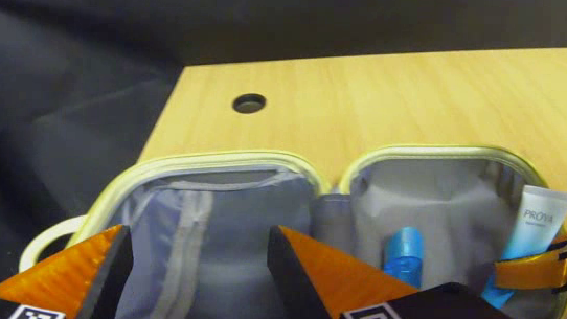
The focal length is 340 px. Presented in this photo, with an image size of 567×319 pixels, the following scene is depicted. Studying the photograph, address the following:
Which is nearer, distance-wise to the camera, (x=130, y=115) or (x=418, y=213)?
(x=418, y=213)

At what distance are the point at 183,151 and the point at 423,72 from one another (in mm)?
466

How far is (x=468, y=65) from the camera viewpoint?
59.3cm

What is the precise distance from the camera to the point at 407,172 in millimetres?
389

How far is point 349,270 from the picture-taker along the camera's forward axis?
0.117 meters

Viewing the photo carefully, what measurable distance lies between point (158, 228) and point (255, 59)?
417 mm

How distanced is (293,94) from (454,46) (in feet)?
1.192

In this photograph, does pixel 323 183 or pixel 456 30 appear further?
pixel 456 30

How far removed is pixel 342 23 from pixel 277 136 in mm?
260

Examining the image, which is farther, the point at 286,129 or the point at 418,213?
the point at 286,129

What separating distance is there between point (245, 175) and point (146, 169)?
11.9 centimetres

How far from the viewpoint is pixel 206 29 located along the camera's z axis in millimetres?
549

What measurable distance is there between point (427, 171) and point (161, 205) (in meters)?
0.320

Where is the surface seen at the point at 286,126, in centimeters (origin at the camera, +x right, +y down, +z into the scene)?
(0.4, -5.9, 52.6)

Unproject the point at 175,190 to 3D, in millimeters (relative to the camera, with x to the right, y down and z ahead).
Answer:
(-127, 46, 389)

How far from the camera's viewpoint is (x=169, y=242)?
0.344 metres

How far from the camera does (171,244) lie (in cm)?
34.2

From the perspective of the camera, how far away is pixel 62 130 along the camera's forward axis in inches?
24.30

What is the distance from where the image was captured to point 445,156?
375 millimetres

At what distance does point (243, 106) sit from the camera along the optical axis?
1.850ft

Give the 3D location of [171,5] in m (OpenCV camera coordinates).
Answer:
(-0.187, -0.300, 0.495)
